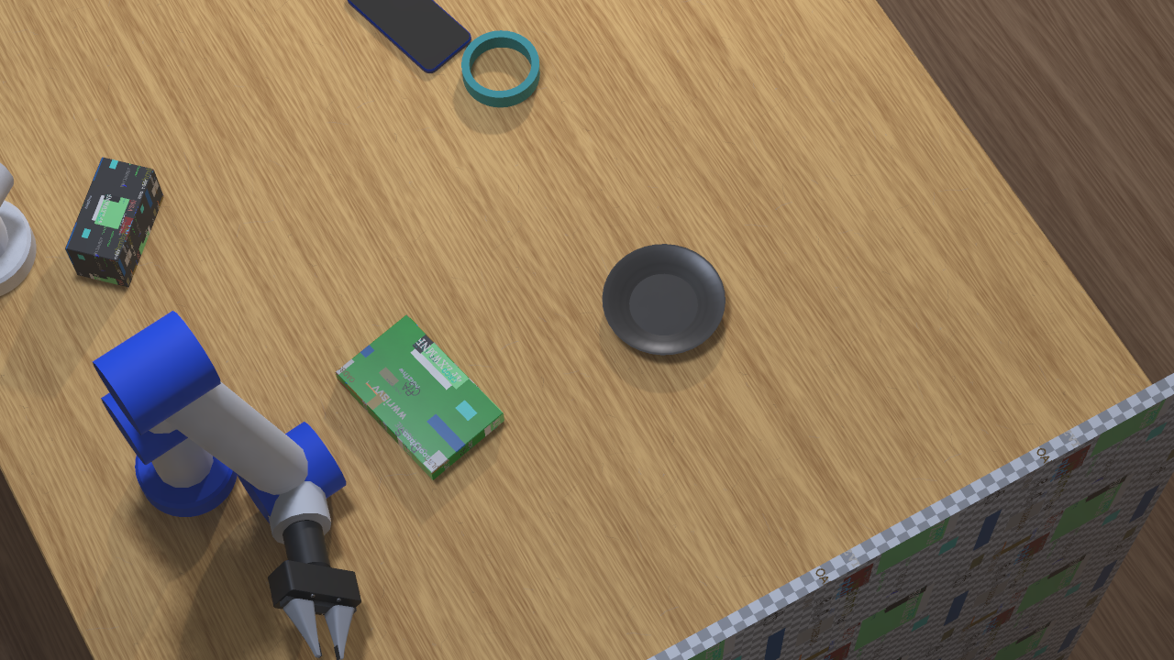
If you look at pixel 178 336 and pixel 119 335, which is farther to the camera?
pixel 119 335

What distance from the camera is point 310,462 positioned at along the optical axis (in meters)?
2.630

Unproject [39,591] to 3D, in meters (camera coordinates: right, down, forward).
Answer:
(-0.823, 0.394, 3.602)

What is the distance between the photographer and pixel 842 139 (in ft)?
9.484

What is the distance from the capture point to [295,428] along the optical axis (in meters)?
2.665

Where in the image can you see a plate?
(663, 299)

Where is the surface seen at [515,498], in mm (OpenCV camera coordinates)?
(-80, 190, 2703)

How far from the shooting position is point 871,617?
267.1 cm

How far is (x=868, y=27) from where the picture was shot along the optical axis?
2.957 m

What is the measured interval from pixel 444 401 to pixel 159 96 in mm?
553

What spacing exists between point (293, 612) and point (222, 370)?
36.1 cm

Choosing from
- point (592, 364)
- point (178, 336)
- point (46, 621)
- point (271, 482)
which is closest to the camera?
point (178, 336)

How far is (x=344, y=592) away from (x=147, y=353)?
414 millimetres

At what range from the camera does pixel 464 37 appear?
2950 mm

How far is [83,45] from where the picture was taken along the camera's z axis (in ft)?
9.719

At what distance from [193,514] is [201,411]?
342 millimetres

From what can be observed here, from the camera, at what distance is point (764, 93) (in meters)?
2.920

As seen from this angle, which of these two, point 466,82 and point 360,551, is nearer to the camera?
point 360,551
